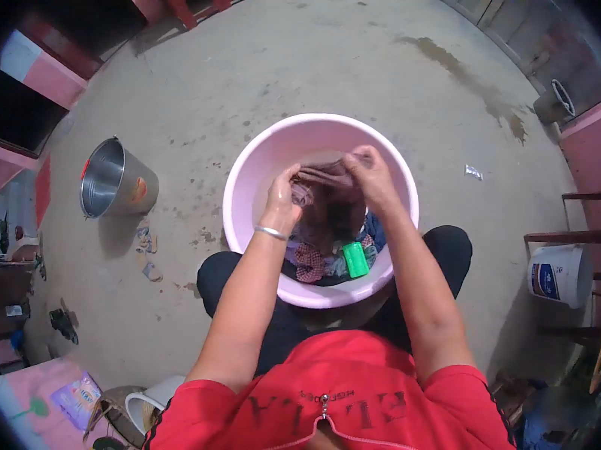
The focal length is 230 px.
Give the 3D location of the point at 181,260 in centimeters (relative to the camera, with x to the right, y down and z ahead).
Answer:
(-49.7, 14.5, 86.0)

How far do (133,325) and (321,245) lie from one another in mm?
820

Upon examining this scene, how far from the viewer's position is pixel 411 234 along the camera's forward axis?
1.079ft

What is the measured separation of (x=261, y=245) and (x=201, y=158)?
0.703m

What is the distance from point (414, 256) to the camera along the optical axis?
318 millimetres

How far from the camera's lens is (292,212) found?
40.0 centimetres

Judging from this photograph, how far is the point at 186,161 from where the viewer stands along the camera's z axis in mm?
885

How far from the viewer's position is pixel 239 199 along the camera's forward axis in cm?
66.8

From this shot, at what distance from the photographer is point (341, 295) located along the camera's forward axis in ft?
1.960

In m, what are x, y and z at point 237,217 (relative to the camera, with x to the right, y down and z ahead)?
(-0.187, -0.023, 0.670)

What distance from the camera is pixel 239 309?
12.52 inches

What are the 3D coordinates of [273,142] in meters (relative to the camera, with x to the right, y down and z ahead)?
(-0.081, -0.253, 0.668)

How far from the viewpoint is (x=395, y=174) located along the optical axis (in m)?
0.618

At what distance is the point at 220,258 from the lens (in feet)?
1.355
